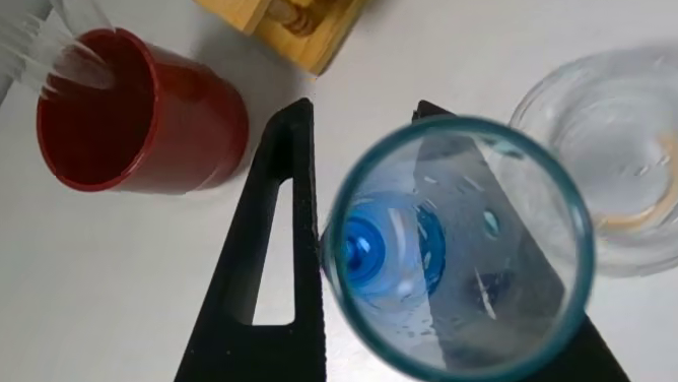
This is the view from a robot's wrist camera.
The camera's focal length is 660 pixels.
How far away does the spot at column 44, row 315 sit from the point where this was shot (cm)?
I'd say 44.3 cm.

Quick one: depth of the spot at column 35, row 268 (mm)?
It's 449 mm away.

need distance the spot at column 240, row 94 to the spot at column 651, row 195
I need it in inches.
Looks like 8.7 in.

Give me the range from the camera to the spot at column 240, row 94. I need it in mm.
Looks like 382 mm.

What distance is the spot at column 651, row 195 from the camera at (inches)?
Somewhere near 11.6 in.

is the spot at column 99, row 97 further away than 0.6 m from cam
No.

